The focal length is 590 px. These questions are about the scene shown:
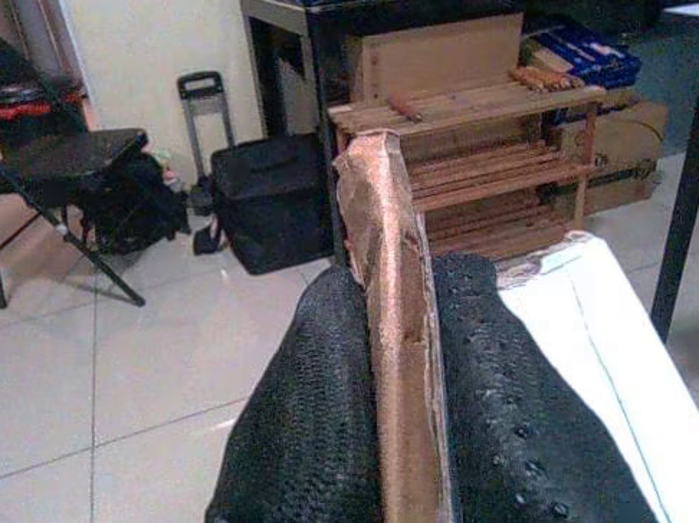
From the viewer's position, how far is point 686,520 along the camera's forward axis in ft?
0.361

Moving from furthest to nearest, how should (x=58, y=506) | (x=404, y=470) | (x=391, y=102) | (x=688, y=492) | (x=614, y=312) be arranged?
1. (x=391, y=102)
2. (x=58, y=506)
3. (x=614, y=312)
4. (x=688, y=492)
5. (x=404, y=470)

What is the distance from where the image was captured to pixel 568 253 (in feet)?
0.524

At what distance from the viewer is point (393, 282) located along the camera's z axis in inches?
2.94

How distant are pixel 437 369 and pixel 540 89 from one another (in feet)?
4.498

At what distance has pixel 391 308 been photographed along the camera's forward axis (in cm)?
7.2

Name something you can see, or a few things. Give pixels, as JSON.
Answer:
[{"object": "white sheet", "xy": [616, 408]}]

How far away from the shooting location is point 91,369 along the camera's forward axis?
1.306 metres

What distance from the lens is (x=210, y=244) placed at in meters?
1.726

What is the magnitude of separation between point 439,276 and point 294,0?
4.691 feet

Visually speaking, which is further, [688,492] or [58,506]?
[58,506]

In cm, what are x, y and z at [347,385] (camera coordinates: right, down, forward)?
(0.0, 1.3, 6.4)

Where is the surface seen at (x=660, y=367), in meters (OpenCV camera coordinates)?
(0.073, 0.025, 0.137)

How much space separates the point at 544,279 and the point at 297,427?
3.98 inches

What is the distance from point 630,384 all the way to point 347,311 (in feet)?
0.281

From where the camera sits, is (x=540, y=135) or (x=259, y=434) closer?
(x=259, y=434)

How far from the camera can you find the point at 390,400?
0.064 meters

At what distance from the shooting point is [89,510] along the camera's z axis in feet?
3.287
